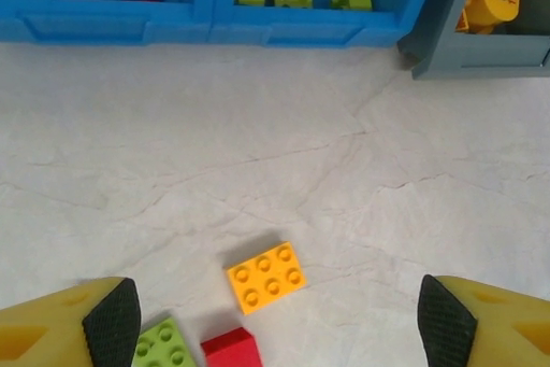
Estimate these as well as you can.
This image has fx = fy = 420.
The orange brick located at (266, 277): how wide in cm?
3.2 centimetres

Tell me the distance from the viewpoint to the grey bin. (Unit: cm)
34.1 centimetres

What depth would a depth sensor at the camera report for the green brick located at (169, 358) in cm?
26.0 centimetres

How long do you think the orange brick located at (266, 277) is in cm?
4.9 centimetres

